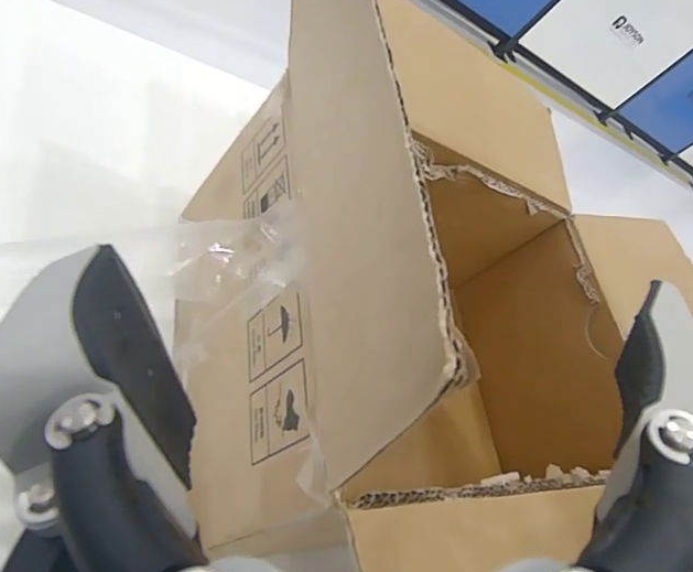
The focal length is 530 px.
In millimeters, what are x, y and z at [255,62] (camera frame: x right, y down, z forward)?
(-290, -711, 1655)

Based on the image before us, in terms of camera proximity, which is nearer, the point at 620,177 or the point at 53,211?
the point at 53,211

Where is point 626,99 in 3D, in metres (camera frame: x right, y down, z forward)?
(2.161, -1.441, 3.825)

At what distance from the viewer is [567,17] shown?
3.00 m

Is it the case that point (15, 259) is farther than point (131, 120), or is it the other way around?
point (131, 120)

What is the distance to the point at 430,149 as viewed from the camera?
0.39 m

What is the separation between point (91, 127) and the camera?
15.78 inches

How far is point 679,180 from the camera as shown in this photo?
4676 millimetres

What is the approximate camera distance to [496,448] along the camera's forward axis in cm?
48.3

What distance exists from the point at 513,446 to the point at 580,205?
2.67 m

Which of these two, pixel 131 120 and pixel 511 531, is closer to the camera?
pixel 511 531

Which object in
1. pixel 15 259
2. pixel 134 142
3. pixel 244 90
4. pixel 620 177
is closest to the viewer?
pixel 15 259

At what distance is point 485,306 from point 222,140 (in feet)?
0.96

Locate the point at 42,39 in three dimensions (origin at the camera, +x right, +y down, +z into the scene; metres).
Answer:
(-0.237, -0.192, 0.409)

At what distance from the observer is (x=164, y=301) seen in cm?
36.4

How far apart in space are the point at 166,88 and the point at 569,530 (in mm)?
450

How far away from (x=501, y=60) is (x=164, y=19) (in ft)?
7.59

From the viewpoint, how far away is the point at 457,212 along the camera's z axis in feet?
1.46

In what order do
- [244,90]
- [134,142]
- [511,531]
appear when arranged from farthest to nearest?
[244,90] → [134,142] → [511,531]

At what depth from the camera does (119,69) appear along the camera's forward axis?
1.446 ft

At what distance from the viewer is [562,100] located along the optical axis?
3.52m

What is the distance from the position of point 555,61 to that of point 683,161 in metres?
2.46

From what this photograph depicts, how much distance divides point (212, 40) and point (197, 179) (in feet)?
4.40
